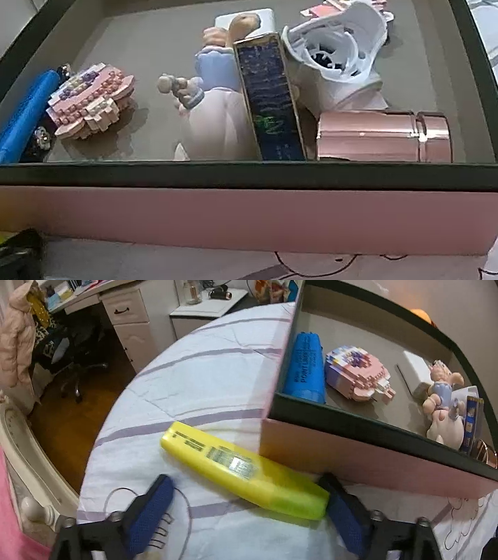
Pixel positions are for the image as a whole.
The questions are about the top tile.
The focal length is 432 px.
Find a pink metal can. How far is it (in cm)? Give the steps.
Pixel: (383, 136)
Edge pixels: (317, 135), (450, 137)
Size in pixels = sqrt((450 - 317)^2 + (137 - 135)^2) = 133 px
Actual size ≈ 5.1 cm
Depth = focal length * actual size / size in pixels = 432 * 5.1 / 133 = 16.6 cm
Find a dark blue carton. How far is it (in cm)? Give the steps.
Pixel: (275, 97)
Edge pixels: (247, 105), (292, 95)
Size in pixels = sqrt((292 - 247)^2 + (105 - 95)^2) = 46 px
Actual size ≈ 1.9 cm
Depth = focal length * actual size / size in pixels = 432 * 1.9 / 46 = 17.8 cm
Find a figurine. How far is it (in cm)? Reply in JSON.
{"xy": [215, 101], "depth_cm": 18.7}
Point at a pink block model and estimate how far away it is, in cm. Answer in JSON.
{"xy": [93, 104], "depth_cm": 22.6}
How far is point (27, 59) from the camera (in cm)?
25.3
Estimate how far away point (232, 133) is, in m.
0.185
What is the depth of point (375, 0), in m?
0.245
